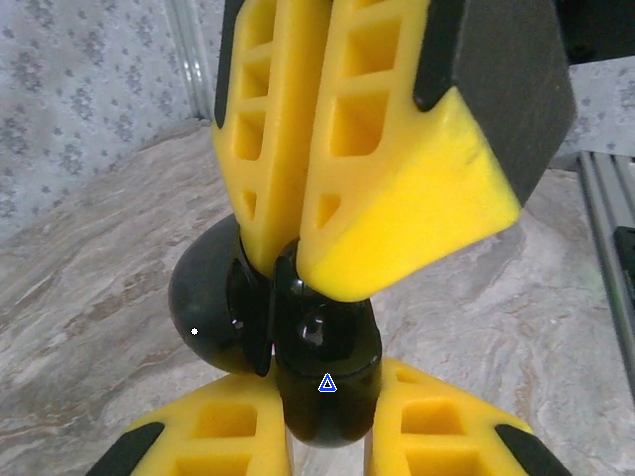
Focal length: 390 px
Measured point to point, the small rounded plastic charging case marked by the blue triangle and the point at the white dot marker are 24 millimeters apart.
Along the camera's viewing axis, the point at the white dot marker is 67 millimeters out.
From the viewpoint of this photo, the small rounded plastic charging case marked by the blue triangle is 66 millimeters away.
